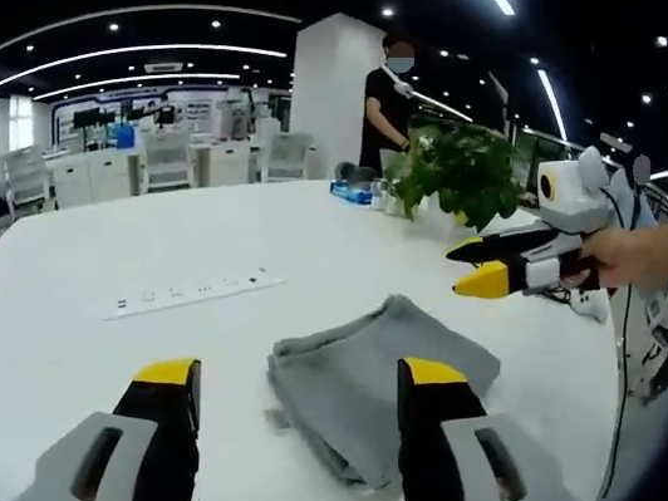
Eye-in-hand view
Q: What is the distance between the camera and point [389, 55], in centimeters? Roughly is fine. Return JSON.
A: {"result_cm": 143}
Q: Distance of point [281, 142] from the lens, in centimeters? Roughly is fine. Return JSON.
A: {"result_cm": 251}
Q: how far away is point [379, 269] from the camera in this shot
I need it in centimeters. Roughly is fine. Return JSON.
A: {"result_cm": 48}
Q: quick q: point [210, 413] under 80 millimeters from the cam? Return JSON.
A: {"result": false}
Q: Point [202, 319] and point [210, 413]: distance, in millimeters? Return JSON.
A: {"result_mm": 135}
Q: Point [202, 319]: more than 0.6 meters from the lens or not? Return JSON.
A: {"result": false}
